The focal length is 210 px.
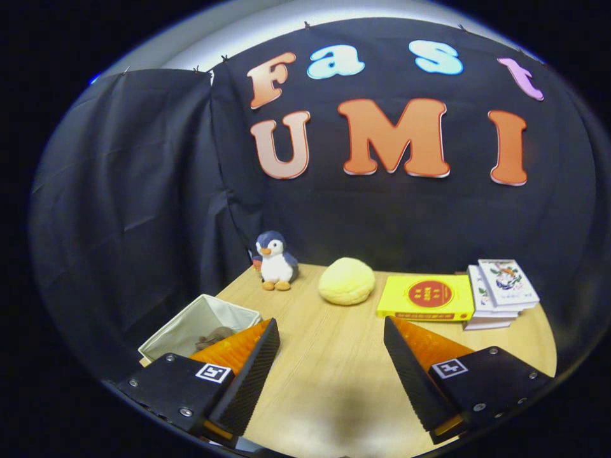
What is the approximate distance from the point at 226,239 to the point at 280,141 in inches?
27.36

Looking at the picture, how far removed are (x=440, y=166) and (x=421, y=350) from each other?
2.193 feet

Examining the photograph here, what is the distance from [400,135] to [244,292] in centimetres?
85.8

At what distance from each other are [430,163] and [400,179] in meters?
0.127

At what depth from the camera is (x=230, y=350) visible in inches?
3.63

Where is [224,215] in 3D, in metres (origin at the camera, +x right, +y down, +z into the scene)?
(-0.468, -0.093, 1.148)

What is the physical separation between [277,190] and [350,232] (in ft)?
1.332

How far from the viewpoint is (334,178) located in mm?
775

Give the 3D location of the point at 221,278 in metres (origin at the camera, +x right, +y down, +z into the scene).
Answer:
(-0.521, 0.335, 1.169)

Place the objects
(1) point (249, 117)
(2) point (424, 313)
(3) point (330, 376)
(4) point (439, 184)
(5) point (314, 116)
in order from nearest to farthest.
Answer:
(3) point (330, 376) < (2) point (424, 313) < (4) point (439, 184) < (5) point (314, 116) < (1) point (249, 117)

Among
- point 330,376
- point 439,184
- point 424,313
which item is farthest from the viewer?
point 439,184

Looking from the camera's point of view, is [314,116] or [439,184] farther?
[314,116]

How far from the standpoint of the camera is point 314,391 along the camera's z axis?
318 millimetres

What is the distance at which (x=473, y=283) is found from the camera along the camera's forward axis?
0.443m

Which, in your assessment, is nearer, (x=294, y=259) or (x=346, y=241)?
(x=294, y=259)

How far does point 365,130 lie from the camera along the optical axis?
633 mm

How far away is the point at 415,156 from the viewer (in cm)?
57.7

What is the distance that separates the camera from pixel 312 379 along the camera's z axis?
13.93 inches

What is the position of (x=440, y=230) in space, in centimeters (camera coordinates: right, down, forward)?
(46.4, 0.2, 61.8)

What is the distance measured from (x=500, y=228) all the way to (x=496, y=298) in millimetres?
320

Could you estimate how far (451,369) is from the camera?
5.0cm

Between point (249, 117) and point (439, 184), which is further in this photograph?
point (249, 117)

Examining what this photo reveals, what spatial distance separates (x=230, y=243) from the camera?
118.5 centimetres
